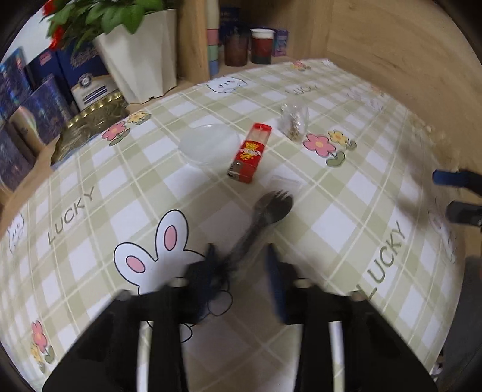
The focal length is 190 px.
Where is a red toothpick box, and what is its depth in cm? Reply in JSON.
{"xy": [248, 154], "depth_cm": 17.2}
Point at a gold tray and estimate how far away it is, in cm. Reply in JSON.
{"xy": [90, 127], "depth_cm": 28.7}
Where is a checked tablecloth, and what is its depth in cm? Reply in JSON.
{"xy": [331, 229], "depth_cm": 14.1}
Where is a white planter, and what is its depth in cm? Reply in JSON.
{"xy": [142, 60], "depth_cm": 22.9}
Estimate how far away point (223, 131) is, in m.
0.20
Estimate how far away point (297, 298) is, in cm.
7.3
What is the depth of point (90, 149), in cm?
20.0
